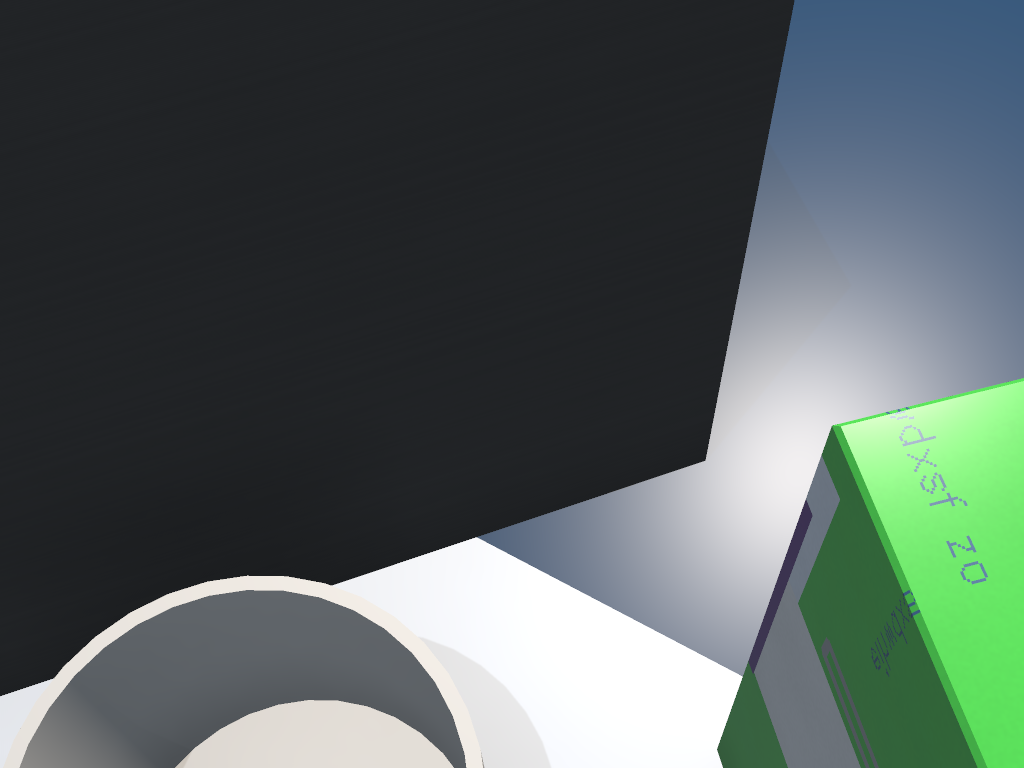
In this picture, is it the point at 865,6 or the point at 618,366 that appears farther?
the point at 865,6

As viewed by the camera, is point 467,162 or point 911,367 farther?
point 911,367

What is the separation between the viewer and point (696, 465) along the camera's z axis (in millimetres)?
360

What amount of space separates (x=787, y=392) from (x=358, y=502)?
0.13 m

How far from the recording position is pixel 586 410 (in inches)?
12.30

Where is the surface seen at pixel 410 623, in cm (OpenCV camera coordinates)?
(-2.5, 6.0, 34.0)

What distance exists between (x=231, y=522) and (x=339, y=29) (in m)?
0.14

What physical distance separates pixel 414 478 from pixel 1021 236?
0.20 metres

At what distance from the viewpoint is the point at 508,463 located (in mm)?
322

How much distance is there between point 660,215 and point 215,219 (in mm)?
86

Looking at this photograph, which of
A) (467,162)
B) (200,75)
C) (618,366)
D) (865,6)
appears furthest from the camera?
(865,6)

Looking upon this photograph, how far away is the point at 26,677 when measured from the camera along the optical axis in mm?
331

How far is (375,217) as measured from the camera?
0.747 feet

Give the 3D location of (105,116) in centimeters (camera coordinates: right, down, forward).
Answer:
(-5.7, -3.7, 18.9)

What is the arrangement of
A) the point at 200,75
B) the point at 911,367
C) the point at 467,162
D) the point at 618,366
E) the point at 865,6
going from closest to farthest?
the point at 200,75 < the point at 467,162 < the point at 618,366 < the point at 911,367 < the point at 865,6

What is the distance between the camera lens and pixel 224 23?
0.598 feet

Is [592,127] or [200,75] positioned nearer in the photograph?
[200,75]

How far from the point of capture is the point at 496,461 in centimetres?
31.9

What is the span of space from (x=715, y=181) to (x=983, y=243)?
170mm

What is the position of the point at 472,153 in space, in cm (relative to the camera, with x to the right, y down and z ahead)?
(-0.6, -3.8, 22.2)

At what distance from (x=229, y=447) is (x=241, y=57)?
0.10m

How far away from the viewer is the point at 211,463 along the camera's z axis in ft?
0.91

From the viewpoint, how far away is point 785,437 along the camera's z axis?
36.3cm
